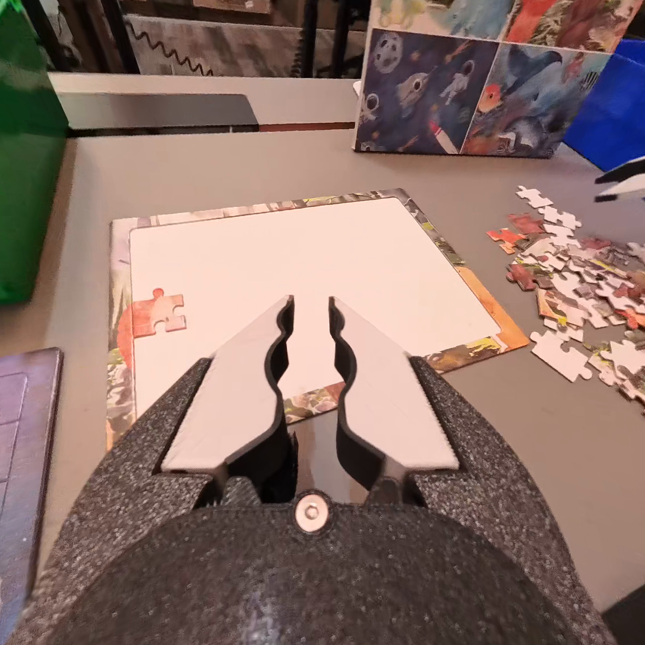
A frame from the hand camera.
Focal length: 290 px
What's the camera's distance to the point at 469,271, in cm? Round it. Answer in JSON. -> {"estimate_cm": 27}
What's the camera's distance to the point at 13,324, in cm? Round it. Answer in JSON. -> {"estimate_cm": 19}
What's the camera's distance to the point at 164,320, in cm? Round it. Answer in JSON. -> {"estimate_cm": 20}
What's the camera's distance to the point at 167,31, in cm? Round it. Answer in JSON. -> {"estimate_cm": 247}
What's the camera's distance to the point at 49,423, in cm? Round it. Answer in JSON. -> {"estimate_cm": 16}
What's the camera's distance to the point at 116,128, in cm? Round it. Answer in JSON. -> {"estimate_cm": 34}
